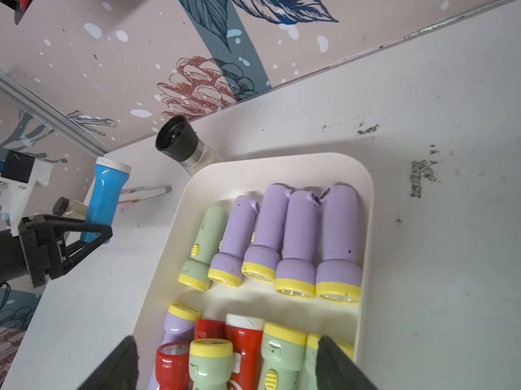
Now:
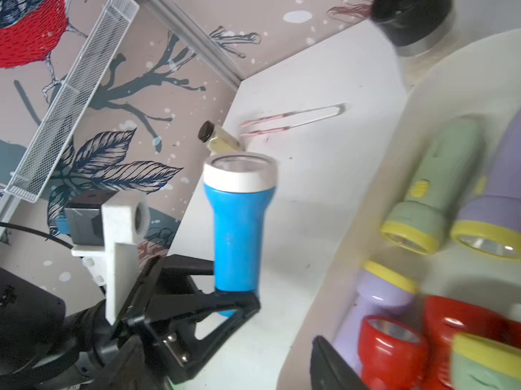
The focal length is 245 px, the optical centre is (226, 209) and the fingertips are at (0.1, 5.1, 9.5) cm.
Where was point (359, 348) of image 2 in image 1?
[155, 372]
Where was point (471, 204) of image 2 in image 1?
[213, 258]
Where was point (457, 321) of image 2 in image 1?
[203, 333]
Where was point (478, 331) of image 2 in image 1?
[212, 335]
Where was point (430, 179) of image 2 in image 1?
[199, 243]
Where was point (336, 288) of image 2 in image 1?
[151, 329]
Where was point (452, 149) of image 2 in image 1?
[209, 224]
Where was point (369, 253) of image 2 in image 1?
[173, 298]
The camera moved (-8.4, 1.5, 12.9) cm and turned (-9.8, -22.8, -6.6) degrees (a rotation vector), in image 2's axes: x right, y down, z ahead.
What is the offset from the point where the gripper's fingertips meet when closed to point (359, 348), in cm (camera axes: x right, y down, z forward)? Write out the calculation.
Same point in image 1: (155, 372)
Lens distortion: small
With the camera's turn undone = (155, 372) rotated by (9.8, 22.8, 6.6) degrees = (243, 309)
Shift in x = 243 - 359 = -116 px
Pixels from centre = 243 - 226 = 17 px
Depth = (focal length * move right - pixels from centre * move ahead) / shift = (245 * (-8.4) - 17 * 12.9) / (-116) = (-2058 - 219.3) / (-116) = -2277.3 / (-116) = 19.6 cm
Right of the camera ~ 10.6 cm
Down from the camera ~ 10.4 cm
Offset = (right, down, depth) - fingertips = (10.6, 10.4, 19.6) - (0.1, 5.1, 9.5) = (10.5, 5.3, 10.1) cm
Between the fingers? no
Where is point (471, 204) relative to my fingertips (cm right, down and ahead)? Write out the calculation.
Same point in image 1: (213, 258)
Lens distortion: small
With the camera's turn undone = (213, 258) rotated by (9.8, 22.8, 6.6) degrees = (310, 220)
Shift in x = 310 - 471 = -161 px
Pixels from centre = 310 - 226 = 84 px
Depth = (focal length * move right - pixels from centre * move ahead) / shift = (245 * (-8.4) - 84 * 12.9) / (-161) = (-2058 - 1083.6) / (-161) = -3141.6 / (-161) = 19.5 cm
Right of the camera = (x - centre x) * depth / focal length = (471 - 226) * 19.5 / 245 = 19.5 cm
Down from the camera = (y - centre y) * depth / focal length = (204 - 209) * 19.5 / 245 = -0.4 cm
Offset = (right, down, depth) - fingertips = (19.5, -0.4, 19.5) - (0.1, 5.1, 9.5) = (19.4, -5.5, 10.0) cm
Between the fingers? no
